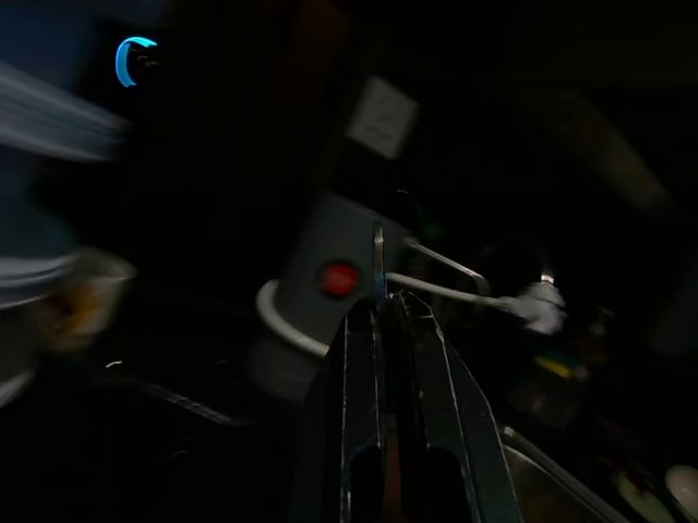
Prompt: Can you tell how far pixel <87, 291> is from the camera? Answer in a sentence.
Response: Pixel <87, 291> sits about 0.416 m away.

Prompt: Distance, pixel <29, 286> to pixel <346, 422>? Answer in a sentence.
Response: My estimate is 0.332 m.

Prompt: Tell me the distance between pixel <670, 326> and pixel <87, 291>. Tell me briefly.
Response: Looks like 1.059 m.

